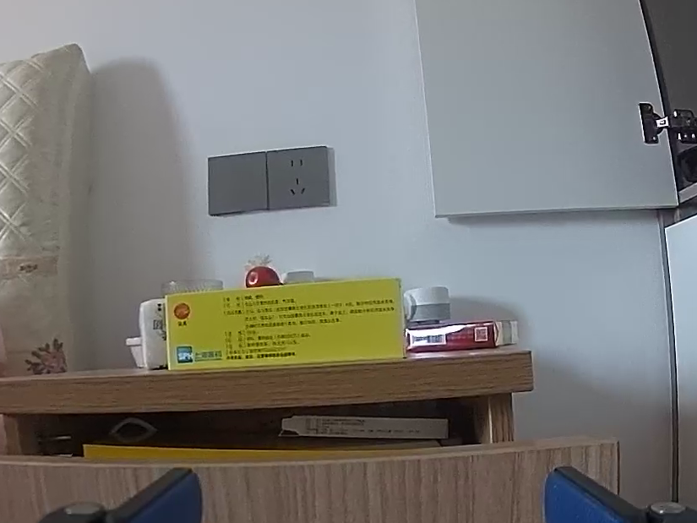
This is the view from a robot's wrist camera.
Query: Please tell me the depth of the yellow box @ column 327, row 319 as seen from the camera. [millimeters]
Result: Approximately 412mm
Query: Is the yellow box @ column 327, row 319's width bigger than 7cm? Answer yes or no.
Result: No
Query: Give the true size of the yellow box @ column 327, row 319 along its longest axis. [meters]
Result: Approximately 0.162m
